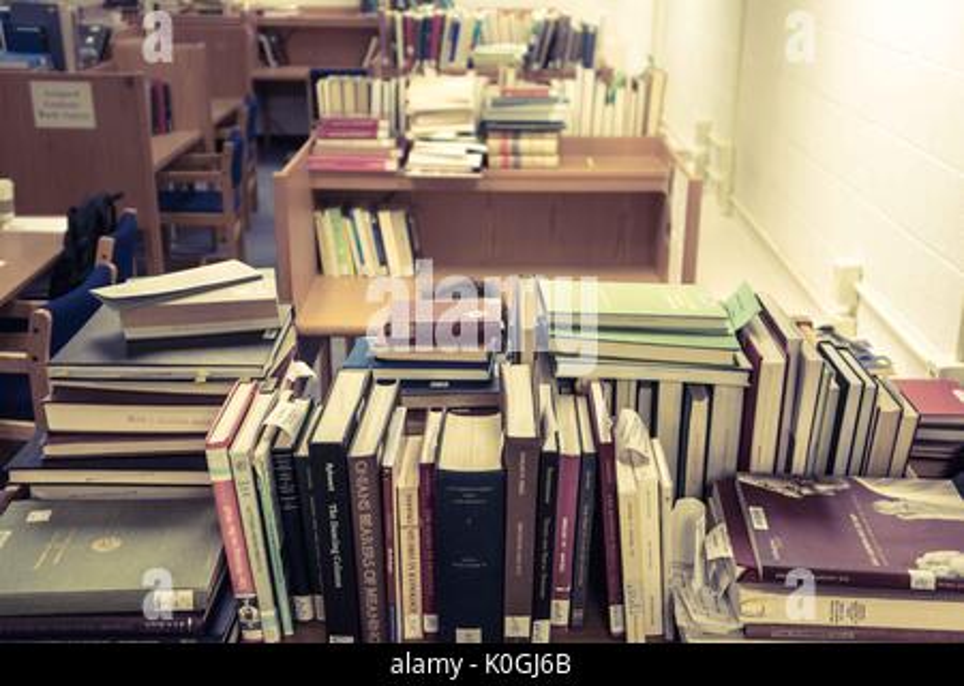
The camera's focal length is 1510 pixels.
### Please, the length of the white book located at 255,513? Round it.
0.2m

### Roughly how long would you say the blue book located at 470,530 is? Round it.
0.2m

